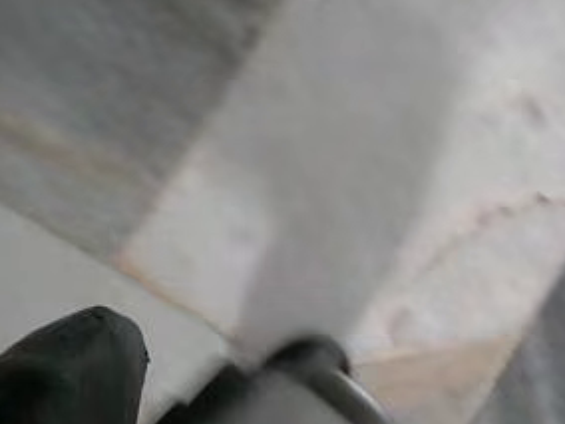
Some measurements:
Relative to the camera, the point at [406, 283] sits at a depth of 24 in.
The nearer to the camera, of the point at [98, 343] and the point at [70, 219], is the point at [98, 343].
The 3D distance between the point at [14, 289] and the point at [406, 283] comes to 12 in.
